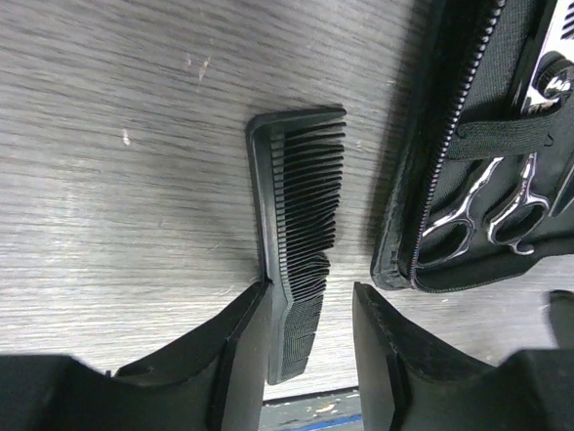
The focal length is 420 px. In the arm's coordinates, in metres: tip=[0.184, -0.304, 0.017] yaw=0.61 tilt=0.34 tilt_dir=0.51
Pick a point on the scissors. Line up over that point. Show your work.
Scissors: at (548, 70)
Spot straight below the gripper: (304, 281)
Error right in the image ≈ 0.056 m
Error up in the image ≈ 0.077 m
Image right, in the arm's axes = (cos(yaw), sin(yaw)) = (cos(0.61), sin(0.61)) = (0.820, 0.573)
Image up, in the arm's axes = (-sin(yaw), cos(yaw)) = (-0.573, 0.820)
Move = error right × image right + error up × image up = 0.056 × (0.820, 0.573) + 0.077 × (-0.573, 0.820) = (0.002, 0.095) m
Target = tip + move = (0.184, -0.304) + (0.002, 0.095) = (0.186, -0.209) m
Length of the move = √(0.002² + 0.095²) = 0.095 m
Already lined up (within 0.02 m)? 0.095 ≥ 0.02, so no
